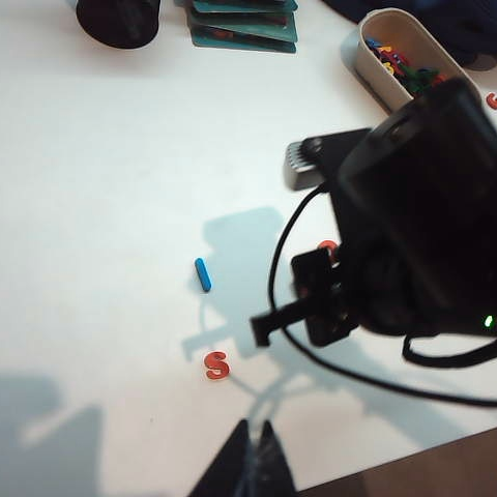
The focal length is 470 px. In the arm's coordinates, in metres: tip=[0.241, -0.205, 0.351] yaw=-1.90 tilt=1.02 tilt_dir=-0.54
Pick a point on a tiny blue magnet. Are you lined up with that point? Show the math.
Tiny blue magnet: pixel (200, 264)
Where the gripper would land if lowered vertically: (149, 477)
Gap right in the picture: about 0.015 m
Gap up in the picture: about 0.178 m
Picture right, in the arm's axes = (cos(yaw), sin(yaw)) = (cos(-1.90), sin(-1.90)) = (-0.323, -0.946)
Picture up, in the arm's axes = (-sin(yaw), cos(yaw)) = (0.946, -0.323)
Move = gap right * picture right + gap up * picture up = 0.015 * (-0.323, -0.946) + 0.178 * (0.946, -0.323) = (0.164, -0.072) m
Goal = tip + move = (0.241, -0.205) + (0.164, -0.072) = (0.405, -0.277) m
Distance to move = sqrt(0.164^2 + (-0.072)^2) = 0.179 m
Lined up (within 0.02 m)? 0.179 >= 0.02, so no
